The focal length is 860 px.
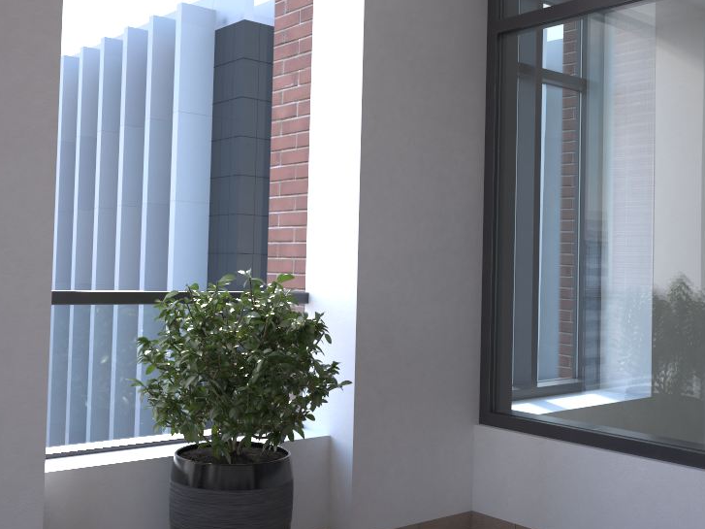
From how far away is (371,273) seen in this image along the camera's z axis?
3.64 m

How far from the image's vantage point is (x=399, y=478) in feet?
12.3

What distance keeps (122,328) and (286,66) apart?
150cm

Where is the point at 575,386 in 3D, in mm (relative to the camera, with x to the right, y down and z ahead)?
(956, 523, 3733)

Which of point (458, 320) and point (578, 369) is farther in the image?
point (458, 320)

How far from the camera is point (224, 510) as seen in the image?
286 cm

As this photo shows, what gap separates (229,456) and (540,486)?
61.1 inches

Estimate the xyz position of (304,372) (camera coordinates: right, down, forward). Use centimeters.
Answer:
(-16, 35, 284)

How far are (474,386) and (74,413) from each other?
1846 millimetres

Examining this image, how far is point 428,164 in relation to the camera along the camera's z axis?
3861 mm

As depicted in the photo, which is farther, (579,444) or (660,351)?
(579,444)

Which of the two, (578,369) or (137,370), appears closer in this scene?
(137,370)

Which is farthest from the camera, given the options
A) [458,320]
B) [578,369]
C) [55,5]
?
[458,320]

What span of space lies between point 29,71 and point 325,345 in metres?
1.69

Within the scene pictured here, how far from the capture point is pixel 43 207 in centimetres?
272

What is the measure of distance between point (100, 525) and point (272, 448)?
661mm

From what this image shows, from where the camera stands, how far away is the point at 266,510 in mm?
2916

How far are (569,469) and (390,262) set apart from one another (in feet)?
3.77

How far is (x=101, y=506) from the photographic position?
3.02 meters

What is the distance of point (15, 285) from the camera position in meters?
2.66

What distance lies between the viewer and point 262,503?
2906 millimetres

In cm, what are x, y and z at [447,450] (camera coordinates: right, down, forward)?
(43, 85, 396)

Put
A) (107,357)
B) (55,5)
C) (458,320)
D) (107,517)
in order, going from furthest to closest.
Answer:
(458,320) → (107,357) → (107,517) → (55,5)
